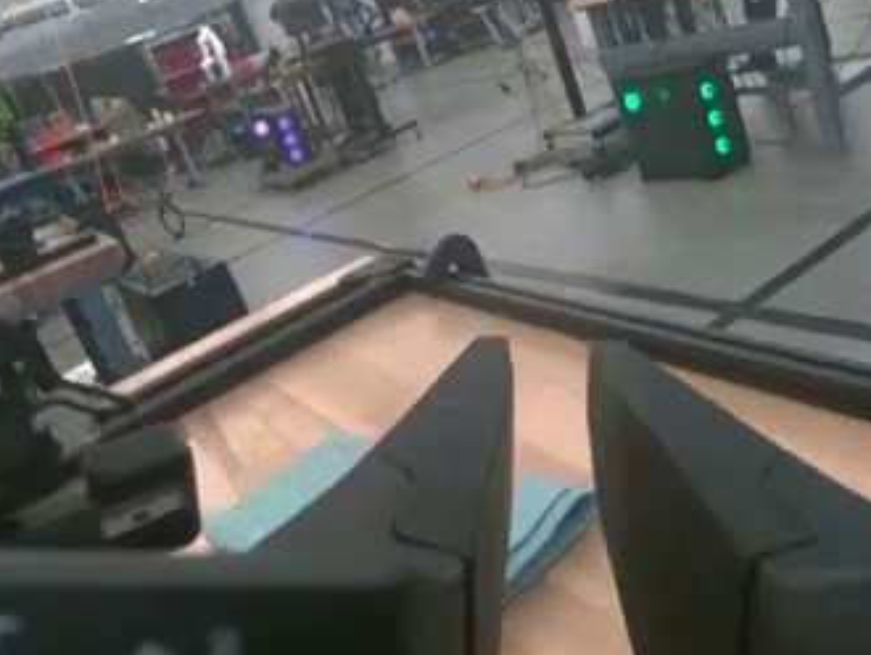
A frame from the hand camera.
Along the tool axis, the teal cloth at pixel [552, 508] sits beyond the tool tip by 0.235 m.
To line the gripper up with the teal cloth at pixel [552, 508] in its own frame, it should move 0.025 m right and 0.202 m down.
